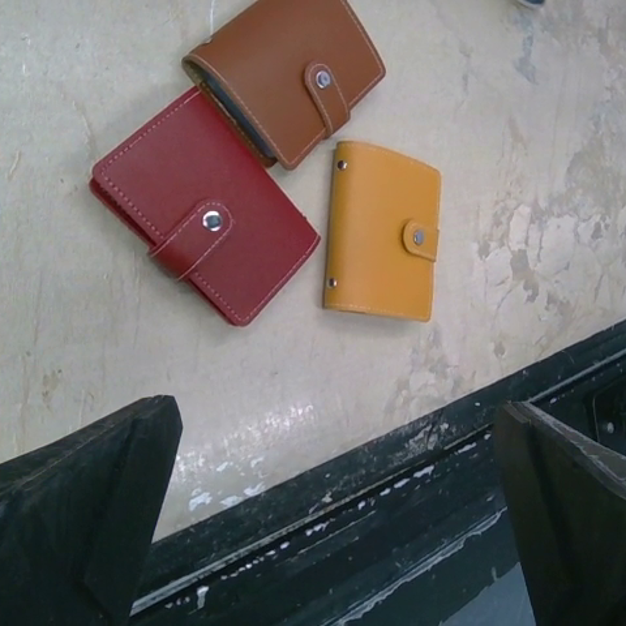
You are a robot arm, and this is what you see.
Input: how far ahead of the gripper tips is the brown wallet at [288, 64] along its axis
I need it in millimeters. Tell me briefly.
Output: About 229 mm along the axis.
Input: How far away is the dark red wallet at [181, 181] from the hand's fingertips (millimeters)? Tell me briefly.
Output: My estimate: 173 mm.
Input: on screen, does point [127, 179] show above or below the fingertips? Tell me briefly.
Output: Point [127, 179] appears above the fingertips in the photo.
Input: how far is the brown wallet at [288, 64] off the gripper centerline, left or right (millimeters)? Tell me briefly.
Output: About 34 mm left.
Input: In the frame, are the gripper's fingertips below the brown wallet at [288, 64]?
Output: Yes.
